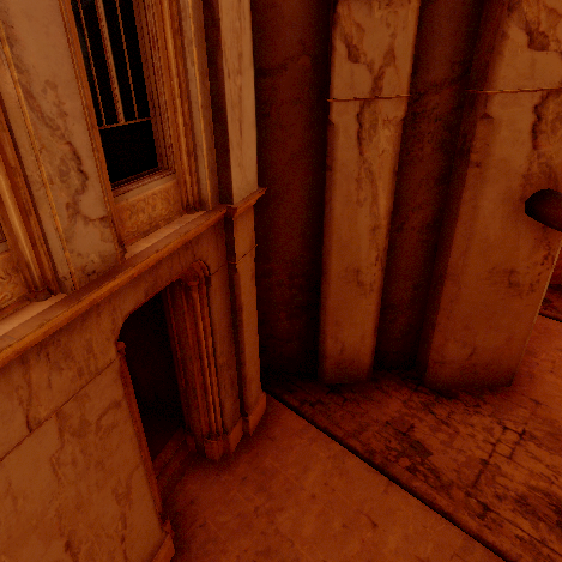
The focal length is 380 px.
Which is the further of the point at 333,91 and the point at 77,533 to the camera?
the point at 333,91

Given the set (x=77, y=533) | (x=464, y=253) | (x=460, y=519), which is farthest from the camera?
(x=464, y=253)

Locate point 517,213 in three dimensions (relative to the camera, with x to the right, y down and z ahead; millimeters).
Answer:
(3863, -1132, 6731)

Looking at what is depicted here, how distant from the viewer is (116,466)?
412 cm

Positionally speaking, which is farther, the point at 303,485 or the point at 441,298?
the point at 441,298

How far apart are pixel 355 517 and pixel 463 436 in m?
2.70

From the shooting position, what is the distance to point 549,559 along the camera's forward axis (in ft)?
19.2

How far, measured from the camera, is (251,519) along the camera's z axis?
613 centimetres

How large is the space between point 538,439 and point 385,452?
2.82 metres

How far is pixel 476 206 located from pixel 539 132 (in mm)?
1324

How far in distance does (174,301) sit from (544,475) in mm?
6734

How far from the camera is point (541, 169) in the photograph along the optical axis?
6.39 m

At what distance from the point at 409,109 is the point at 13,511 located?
7144 mm

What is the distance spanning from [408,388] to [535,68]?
611 cm

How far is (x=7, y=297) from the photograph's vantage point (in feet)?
9.33

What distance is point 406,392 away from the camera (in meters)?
8.51

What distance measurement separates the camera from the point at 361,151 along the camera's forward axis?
6277 mm

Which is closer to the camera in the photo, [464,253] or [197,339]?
[197,339]

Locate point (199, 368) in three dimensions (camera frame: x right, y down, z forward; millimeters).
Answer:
(-1324, 1383, 6069)

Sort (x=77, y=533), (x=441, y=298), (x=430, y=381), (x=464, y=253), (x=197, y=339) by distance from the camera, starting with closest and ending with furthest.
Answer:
1. (x=77, y=533)
2. (x=197, y=339)
3. (x=464, y=253)
4. (x=441, y=298)
5. (x=430, y=381)

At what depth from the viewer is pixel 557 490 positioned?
265 inches

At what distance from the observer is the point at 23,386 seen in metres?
2.86

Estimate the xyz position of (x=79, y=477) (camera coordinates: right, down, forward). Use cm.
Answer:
(-196, 190, 362)
